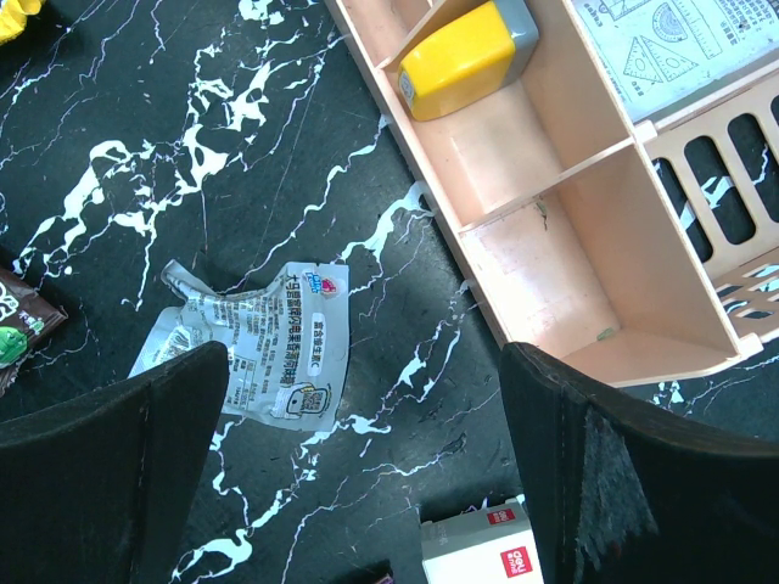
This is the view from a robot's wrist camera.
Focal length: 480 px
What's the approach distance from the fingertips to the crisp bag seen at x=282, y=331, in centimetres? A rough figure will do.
Something like 5 centimetres.

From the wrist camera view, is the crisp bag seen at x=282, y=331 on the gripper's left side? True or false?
True

